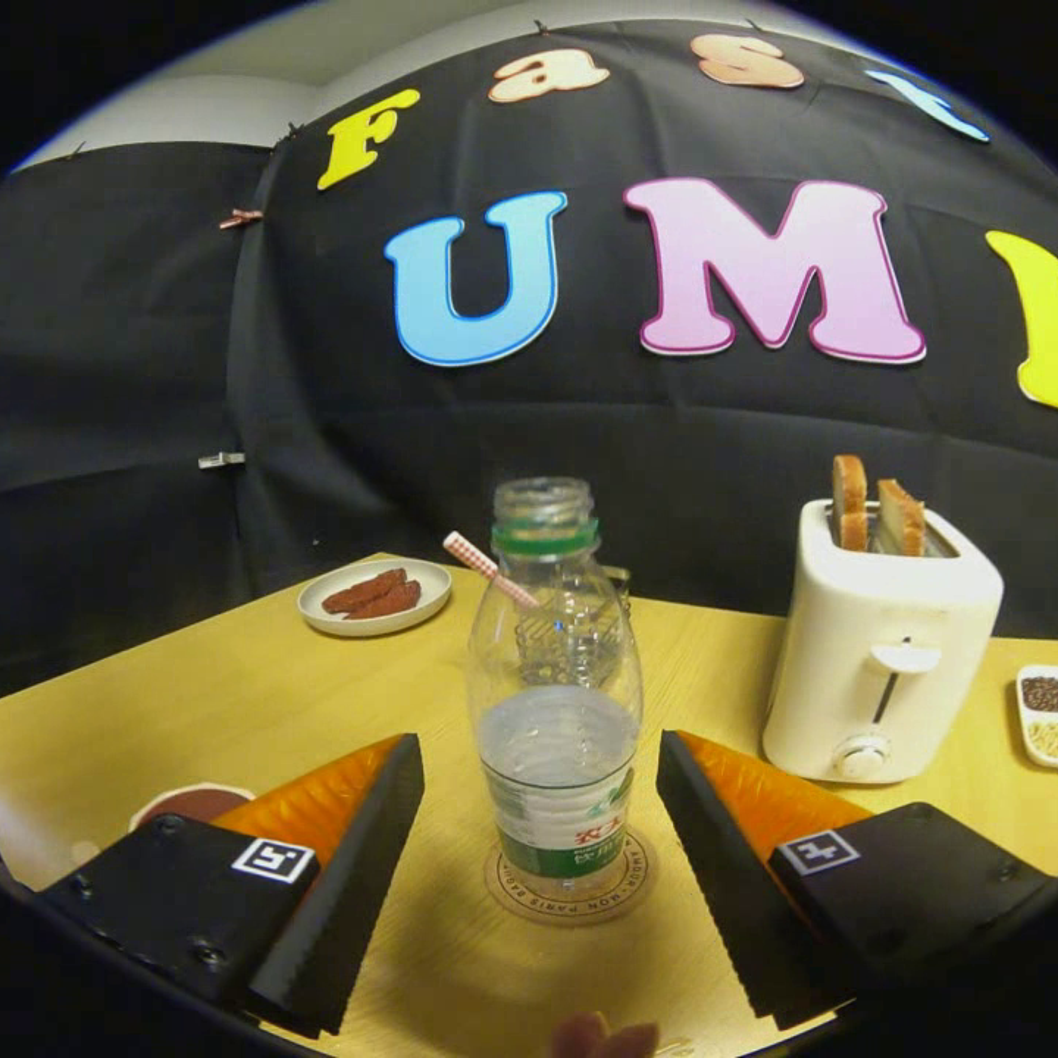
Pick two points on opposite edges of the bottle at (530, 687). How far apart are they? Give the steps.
Physical span ≈ 5.0 cm
Opposite edges: (469, 687), (641, 687)
Span in the image = 641 - 469 = 172 px
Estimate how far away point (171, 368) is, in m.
0.744
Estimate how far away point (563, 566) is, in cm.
12.5
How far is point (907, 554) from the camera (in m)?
0.219
